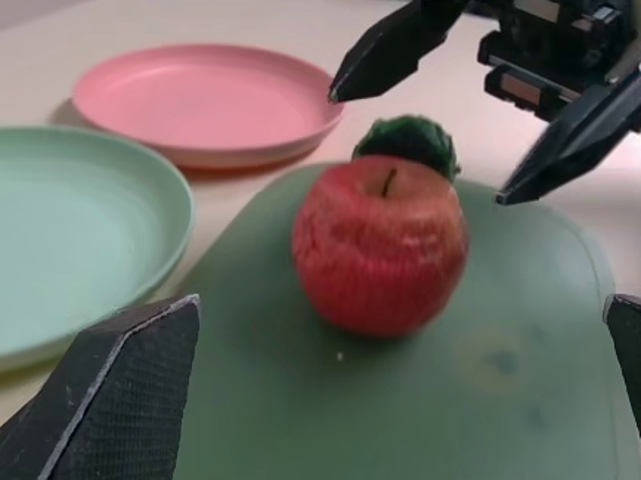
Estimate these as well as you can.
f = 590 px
### Who's closer to the camera, the green vegetable at column 408, row 139 or pixel column 584, row 81?
pixel column 584, row 81

### How far does the camera sit from pixel column 34, row 477 (centimeters)? Leave out the unit.
5.6

### Is it pixel column 604, row 58 or pixel column 587, row 228 that's closer to the camera?
pixel column 604, row 58

### From where this photo was taken, how far away is pixel column 151, row 411 (centimeters)? Leave out the unit.
8.0

### Quick one: depth of pixel column 485, row 418 (centimeters)? Leave out the unit.
22.7

### What's the camera's distance to pixel column 169, row 389 (centimeters)? Leave out the unit.
8.8

### Work out how far the green vegetable at column 408, row 139 is from pixel column 604, row 58. [centimeters] Leave out the unit.
11.0

